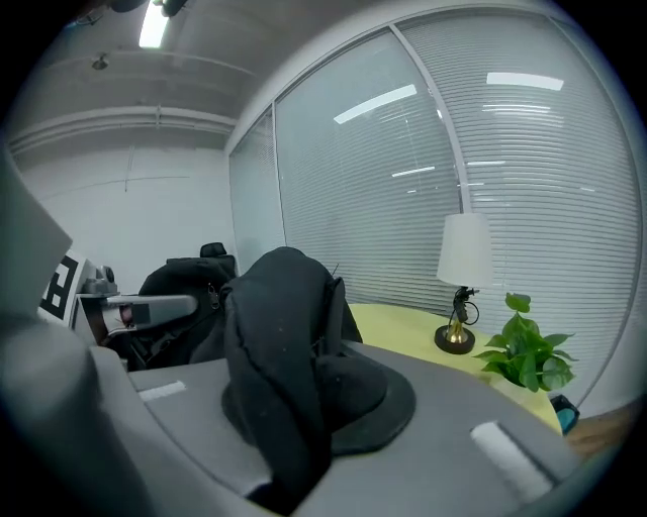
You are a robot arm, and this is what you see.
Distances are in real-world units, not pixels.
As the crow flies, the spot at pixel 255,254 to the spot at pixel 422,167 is 1548 millimeters.
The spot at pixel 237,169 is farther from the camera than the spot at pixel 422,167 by 1039 millimeters.
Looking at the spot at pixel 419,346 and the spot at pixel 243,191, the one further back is the spot at pixel 243,191.
